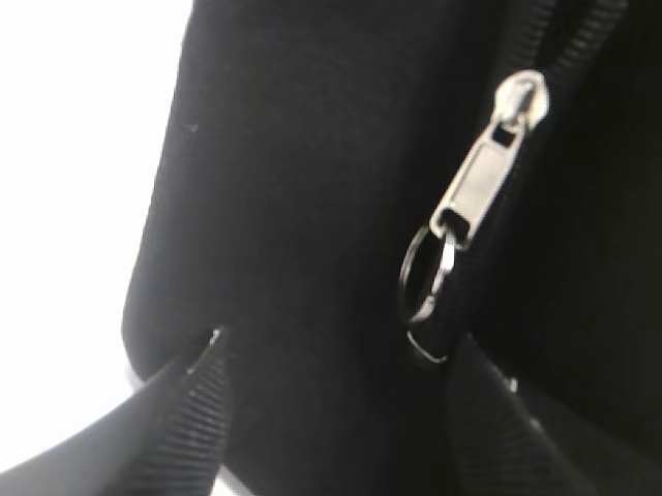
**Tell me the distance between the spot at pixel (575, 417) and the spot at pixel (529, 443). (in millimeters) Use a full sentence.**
Taking depth into account, the spot at pixel (575, 417) and the spot at pixel (529, 443) are 11 millimeters apart.

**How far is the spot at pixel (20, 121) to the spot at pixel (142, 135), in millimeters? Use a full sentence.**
The segment joining the spot at pixel (20, 121) and the spot at pixel (142, 135) has a length of 53 millimeters.

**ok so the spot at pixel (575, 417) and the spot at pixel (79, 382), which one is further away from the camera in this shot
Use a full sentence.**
Of the two, the spot at pixel (575, 417) and the spot at pixel (79, 382), the farther is the spot at pixel (79, 382).

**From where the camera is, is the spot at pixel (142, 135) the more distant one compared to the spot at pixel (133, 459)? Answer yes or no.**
yes

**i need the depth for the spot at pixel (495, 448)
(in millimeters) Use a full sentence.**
From the viewpoint of this photo, the spot at pixel (495, 448) is 90 millimeters away.

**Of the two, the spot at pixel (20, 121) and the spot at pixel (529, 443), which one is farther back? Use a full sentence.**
Of the pair the spot at pixel (20, 121) and the spot at pixel (529, 443), the one farther out is the spot at pixel (20, 121).

